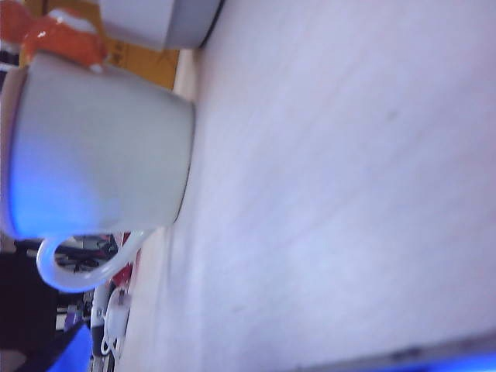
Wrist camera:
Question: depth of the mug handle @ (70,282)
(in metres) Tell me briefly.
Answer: Approximately 0.209 meters.

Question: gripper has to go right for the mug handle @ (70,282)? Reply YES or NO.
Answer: NO.

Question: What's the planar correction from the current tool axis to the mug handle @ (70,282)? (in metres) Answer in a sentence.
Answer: The gripper should go 0.101 meters to the left and 0.077 meters down.

